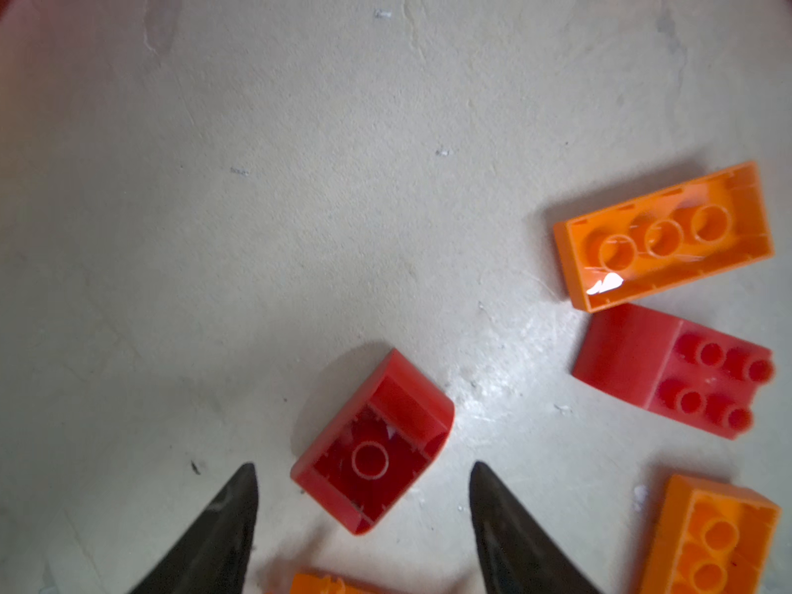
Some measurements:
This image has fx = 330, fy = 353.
Question: If the robot picked up the red curved brick at (x=371, y=442), which horizontal direction would it need to carry it to reach the orange brick at (x=662, y=236)?
Answer: Right.

Question: In this gripper-camera shot, is the studded red brick at (x=671, y=370) positioned more than 2in from the fingertips, measured point to point? Write 1 for yes and 0 for no.
Answer: 1

Question: In this photo, which way must the red curved brick at (x=371, y=442) travel vertically to reach the orange brick at (x=662, y=236): up or down?
Answer: Up.

